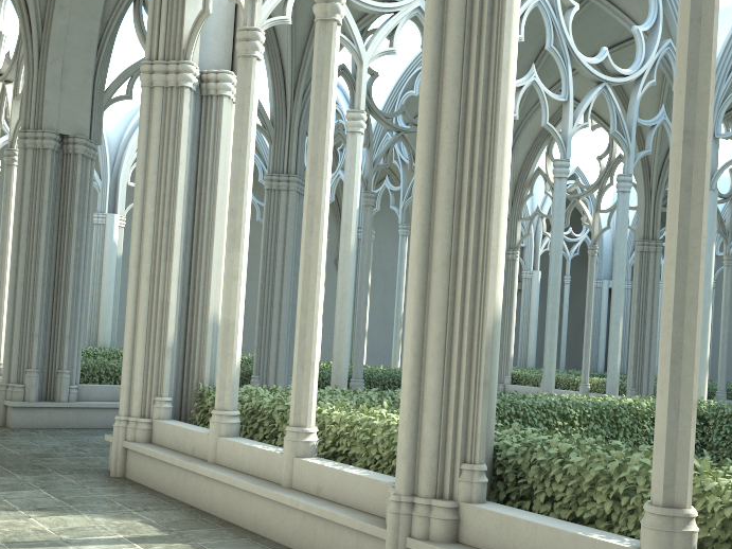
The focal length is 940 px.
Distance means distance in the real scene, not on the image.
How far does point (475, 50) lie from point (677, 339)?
2.20 m

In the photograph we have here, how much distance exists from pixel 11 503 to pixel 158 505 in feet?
3.72

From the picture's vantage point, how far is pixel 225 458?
7.74 metres

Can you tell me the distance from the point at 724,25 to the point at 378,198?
853 cm

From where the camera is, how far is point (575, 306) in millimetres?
37294

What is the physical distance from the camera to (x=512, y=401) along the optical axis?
35.8 feet

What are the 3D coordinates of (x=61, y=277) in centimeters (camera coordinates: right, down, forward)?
(-423, 5, 1327)

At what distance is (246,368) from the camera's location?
15981mm

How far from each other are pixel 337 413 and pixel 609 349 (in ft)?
22.8

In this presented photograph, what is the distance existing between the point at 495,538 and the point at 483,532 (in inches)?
3.8

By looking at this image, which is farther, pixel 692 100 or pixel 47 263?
pixel 47 263

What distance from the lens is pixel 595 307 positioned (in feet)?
105

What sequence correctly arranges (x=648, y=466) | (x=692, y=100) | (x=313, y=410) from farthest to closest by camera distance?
(x=313, y=410)
(x=648, y=466)
(x=692, y=100)

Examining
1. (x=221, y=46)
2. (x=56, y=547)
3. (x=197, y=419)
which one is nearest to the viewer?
(x=56, y=547)

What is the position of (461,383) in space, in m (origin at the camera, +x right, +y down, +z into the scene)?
(0.55, 0.62, 5.35)

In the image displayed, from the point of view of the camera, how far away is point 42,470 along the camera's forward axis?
928 centimetres

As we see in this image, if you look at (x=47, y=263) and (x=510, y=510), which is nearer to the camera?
(x=510, y=510)

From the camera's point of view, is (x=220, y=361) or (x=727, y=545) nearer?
(x=727, y=545)

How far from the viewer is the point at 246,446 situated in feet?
24.4

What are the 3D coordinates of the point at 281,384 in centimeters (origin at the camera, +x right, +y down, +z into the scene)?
(-136, 176, 1508)

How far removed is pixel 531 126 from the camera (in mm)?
23514

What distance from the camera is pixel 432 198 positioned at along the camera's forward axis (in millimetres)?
5500

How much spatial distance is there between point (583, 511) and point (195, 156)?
5.93m
